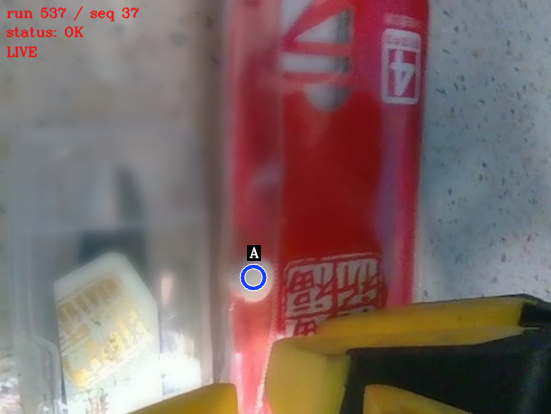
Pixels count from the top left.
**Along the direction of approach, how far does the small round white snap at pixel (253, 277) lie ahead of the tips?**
2.0 in

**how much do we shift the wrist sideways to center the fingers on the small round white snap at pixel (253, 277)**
0.5 in to the left

